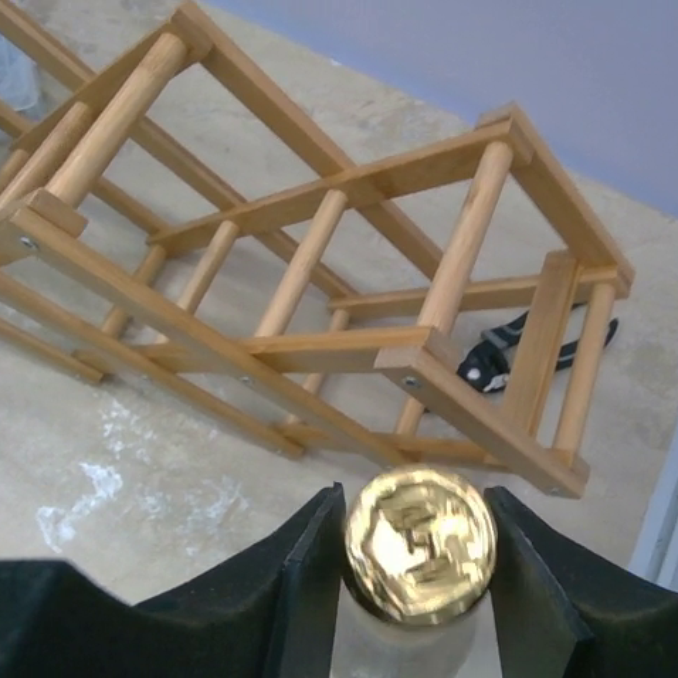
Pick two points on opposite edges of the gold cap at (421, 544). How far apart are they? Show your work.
Physical size ≈ 2.9 cm
Opposite edges: (421, 465), (421, 624)
Size in the image = 624 − 465 = 159 px
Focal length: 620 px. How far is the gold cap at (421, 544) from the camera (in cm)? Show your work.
Distance from the camera = focal length × physical size ÷ size in the image = 620 × 2.9 ÷ 159 = 11.3 cm
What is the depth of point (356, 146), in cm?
54.7
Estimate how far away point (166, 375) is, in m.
0.355
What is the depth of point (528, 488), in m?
0.440
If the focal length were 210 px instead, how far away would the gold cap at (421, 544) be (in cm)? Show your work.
Distance from the camera = focal length × physical size ÷ size in the image = 210 × 2.9 ÷ 159 = 3.8 cm
